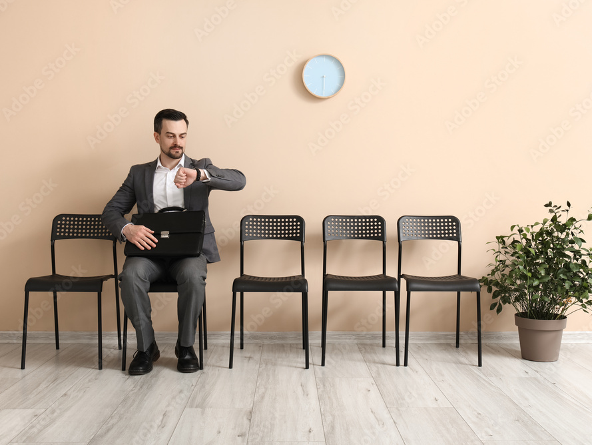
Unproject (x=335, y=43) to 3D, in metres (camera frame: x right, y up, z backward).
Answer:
(0.27, 1.22, -2.91)

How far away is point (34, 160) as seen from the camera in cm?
294

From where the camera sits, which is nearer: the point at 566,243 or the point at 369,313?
the point at 566,243

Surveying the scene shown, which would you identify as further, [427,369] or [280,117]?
[280,117]

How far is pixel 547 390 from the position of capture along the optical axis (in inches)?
82.6

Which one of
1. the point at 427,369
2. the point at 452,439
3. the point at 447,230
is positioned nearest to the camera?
the point at 452,439

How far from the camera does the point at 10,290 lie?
2971mm

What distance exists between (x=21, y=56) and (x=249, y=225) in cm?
193

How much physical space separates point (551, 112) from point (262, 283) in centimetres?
232

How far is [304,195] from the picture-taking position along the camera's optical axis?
2.96 metres

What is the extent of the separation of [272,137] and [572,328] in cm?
250

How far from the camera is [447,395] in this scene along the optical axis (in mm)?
2029

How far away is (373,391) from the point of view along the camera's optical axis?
6.83 ft

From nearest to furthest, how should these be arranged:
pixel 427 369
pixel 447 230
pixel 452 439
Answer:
pixel 452 439, pixel 427 369, pixel 447 230

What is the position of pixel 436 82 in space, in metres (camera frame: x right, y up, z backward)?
(0.97, 0.96, -2.93)

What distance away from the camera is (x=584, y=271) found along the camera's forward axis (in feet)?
8.19

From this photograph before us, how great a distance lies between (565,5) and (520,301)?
2.04 m

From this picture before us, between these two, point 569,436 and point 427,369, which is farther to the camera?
point 427,369

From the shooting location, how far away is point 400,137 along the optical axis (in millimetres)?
2949

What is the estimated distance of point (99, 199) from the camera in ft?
9.70

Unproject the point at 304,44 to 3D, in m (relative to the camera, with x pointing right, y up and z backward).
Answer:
(0.06, 1.21, -2.91)

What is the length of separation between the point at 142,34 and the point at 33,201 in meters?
1.36

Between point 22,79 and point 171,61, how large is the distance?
3.33 ft
